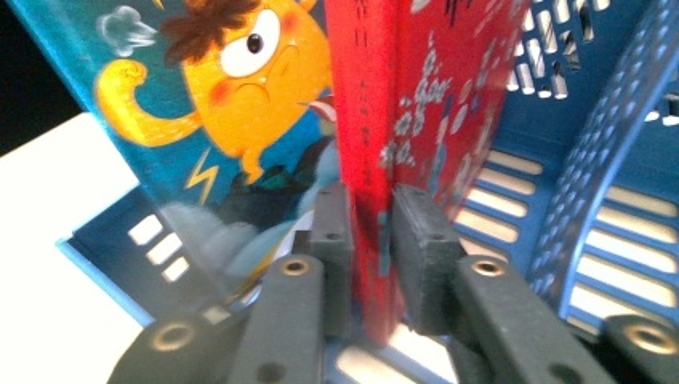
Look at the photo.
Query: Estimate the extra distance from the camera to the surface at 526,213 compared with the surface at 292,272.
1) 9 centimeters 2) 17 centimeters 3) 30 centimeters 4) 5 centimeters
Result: 2
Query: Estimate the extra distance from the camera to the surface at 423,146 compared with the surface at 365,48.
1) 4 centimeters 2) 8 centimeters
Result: 1
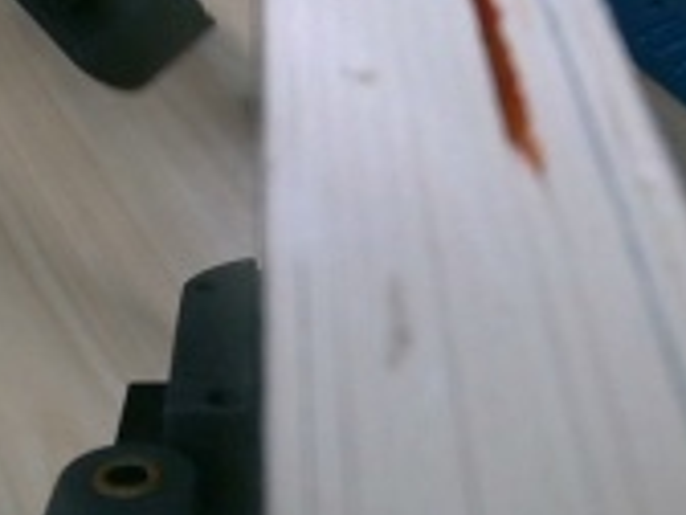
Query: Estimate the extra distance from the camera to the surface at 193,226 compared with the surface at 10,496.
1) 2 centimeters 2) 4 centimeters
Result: 2
